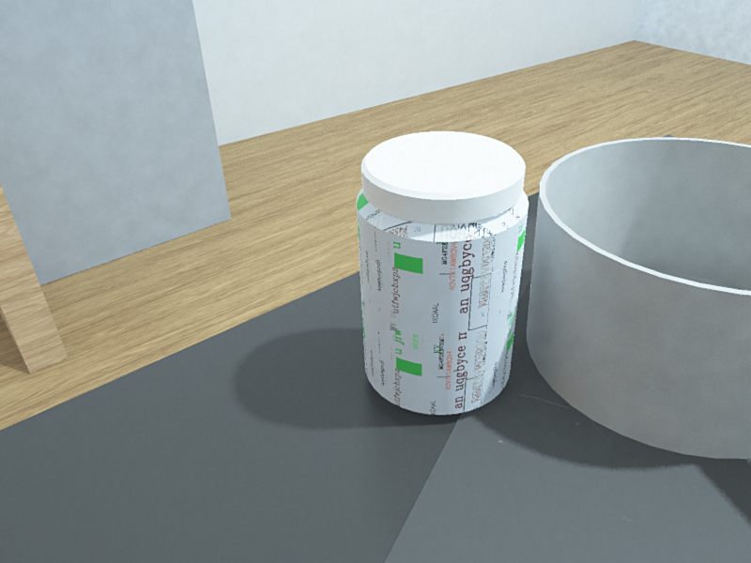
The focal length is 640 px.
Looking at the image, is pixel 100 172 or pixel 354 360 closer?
pixel 354 360

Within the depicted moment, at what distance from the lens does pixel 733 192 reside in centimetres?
38.8

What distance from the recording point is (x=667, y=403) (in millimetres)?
293

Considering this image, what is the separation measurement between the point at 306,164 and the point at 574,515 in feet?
7.902

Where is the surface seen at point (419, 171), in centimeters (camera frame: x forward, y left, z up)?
(28.0, -1.9, 4.8)

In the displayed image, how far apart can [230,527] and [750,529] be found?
8.79 inches

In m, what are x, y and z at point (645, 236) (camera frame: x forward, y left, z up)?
(0.421, -0.178, 0.029)

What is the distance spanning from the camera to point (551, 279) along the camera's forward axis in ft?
1.050

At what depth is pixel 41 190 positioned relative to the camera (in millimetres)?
1784

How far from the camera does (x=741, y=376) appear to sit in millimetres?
273

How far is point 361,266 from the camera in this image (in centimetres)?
31.0

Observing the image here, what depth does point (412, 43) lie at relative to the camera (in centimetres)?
313.3

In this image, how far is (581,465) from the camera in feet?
0.990

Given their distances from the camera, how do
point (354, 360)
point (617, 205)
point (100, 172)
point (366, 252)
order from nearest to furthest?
1. point (366, 252)
2. point (354, 360)
3. point (617, 205)
4. point (100, 172)

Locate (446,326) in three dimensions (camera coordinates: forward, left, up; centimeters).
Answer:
(29.3, -3.2, -2.0)

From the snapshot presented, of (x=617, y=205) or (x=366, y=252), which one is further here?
(x=617, y=205)

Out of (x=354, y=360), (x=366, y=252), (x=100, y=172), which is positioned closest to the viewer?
(x=366, y=252)

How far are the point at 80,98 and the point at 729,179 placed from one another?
175.6 cm

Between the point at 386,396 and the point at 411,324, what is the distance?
5.6 centimetres

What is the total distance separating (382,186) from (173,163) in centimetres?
186.1

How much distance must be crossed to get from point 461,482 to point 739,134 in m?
2.930

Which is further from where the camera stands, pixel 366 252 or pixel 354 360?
pixel 354 360

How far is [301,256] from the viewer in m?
1.990
